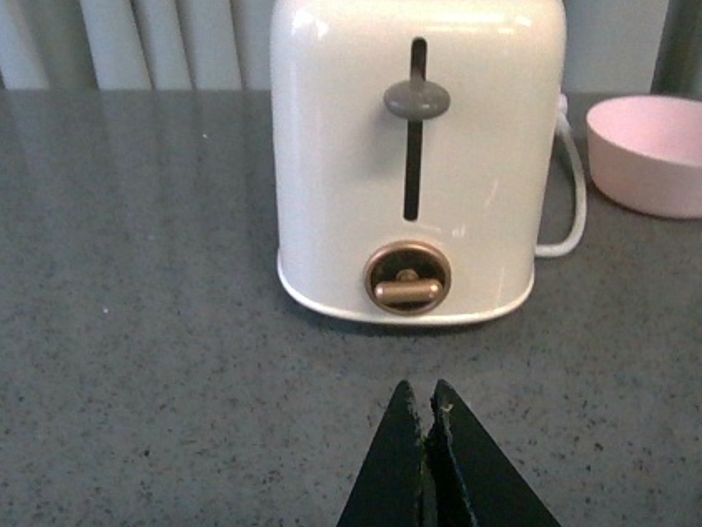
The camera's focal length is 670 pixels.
Comparing the spot at (498, 281) and the spot at (649, 215), the more distant object is the spot at (649, 215).
Of the spot at (652, 130) and the spot at (117, 250), the one with the larger depth is the spot at (652, 130).
Of the spot at (45, 150) and the spot at (509, 383), the lower depth value goes to the spot at (509, 383).
Measured from the camera, the spot at (509, 220) is 0.28 m away.
